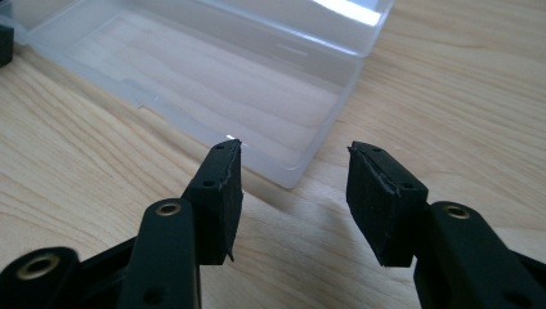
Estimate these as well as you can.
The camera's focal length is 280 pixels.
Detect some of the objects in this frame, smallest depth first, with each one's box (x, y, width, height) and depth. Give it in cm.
1. black plastic part: [116, 198, 85, 111], 5.9 cm
2. black plastic part: [0, 247, 80, 62], 5.9 cm
3. black plastic part: [415, 202, 131, 107], 6.1 cm
4. black plastic part: [182, 139, 61, 126], 8.3 cm
5. black plastic part: [346, 142, 83, 125], 8.6 cm
6. clear plastic box: [0, 0, 394, 188], 16.0 cm

